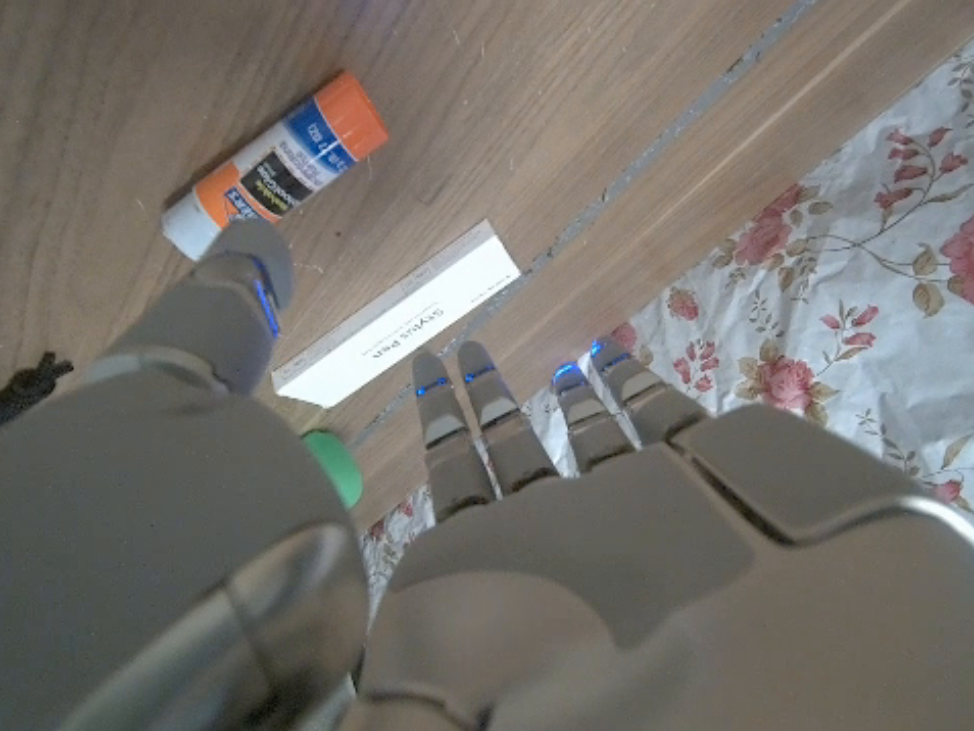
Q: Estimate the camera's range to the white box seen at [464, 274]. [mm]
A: 319 millimeters
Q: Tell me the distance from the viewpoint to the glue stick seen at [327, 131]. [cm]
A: 18.1 centimeters
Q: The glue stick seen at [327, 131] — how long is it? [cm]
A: 10.0 centimeters
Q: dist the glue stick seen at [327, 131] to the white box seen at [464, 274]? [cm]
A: 14.5 centimeters
